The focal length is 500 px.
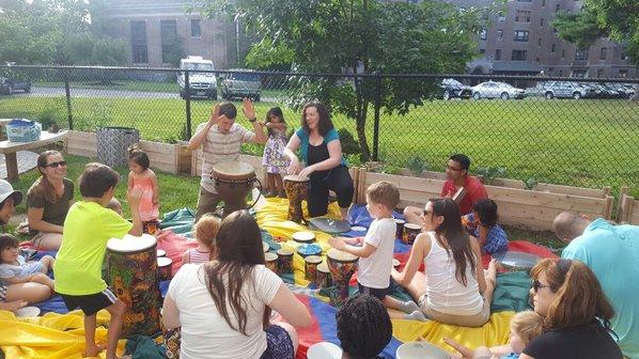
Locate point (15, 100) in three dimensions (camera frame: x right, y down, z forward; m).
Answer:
(-10.52, -2.72, 17.28)

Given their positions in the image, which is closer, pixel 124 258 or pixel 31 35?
pixel 124 258

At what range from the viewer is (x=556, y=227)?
344 centimetres

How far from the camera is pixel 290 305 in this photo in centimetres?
247

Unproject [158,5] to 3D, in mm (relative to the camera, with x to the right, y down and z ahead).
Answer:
(-15829, -17093, 49139)

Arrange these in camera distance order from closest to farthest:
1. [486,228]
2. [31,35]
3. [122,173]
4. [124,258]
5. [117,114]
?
1. [124,258]
2. [486,228]
3. [122,173]
4. [117,114]
5. [31,35]

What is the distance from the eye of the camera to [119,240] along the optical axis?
3561 millimetres

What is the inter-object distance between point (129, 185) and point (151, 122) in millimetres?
9280

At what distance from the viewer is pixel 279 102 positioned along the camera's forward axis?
8.98m

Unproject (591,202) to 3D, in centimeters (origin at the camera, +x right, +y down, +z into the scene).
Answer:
(303, 26, 556)

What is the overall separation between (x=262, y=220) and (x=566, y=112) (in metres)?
18.0

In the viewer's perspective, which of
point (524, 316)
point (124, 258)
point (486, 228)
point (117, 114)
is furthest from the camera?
point (117, 114)

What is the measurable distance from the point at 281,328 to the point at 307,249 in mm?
1812

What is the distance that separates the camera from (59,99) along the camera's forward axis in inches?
444

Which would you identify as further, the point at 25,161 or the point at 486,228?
the point at 25,161

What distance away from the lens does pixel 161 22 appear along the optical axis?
161 ft

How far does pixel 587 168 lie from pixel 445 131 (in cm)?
469

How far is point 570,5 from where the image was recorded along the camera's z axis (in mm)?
63319

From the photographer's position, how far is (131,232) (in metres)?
3.82

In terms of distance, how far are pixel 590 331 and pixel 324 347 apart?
1.47 m

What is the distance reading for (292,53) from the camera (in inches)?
319

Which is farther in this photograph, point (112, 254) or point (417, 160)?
point (417, 160)

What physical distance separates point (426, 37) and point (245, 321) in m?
6.12
